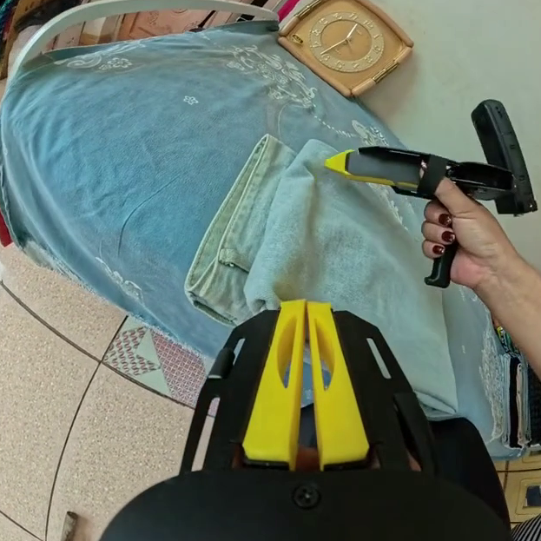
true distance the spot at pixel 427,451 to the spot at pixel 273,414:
4.8 cm.
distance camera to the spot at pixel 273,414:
6.5 cm.
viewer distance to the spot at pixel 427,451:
4.7 cm.
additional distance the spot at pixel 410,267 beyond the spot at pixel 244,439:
29.6 cm.
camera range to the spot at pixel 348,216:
29.4 cm.
